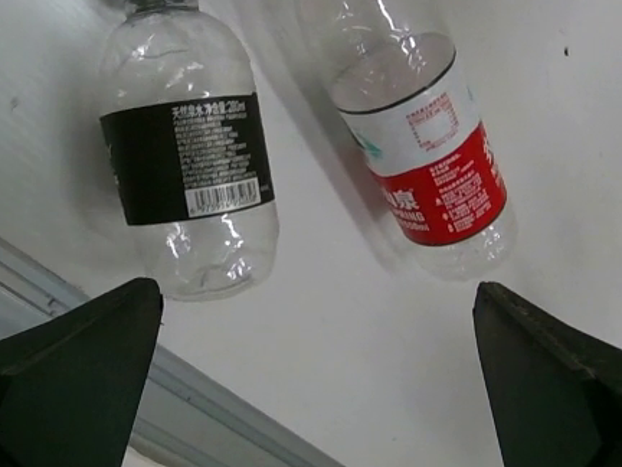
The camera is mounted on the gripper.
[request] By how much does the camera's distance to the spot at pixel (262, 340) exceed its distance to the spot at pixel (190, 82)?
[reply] Around 12.4 cm, I think.
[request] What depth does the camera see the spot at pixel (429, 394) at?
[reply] Approximately 41.9 cm.
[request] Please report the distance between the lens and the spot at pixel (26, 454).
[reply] Approximately 9.0 cm.
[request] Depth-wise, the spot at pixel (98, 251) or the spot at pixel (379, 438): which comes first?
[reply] The spot at pixel (98, 251) is closest.
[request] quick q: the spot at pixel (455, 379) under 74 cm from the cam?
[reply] Yes.
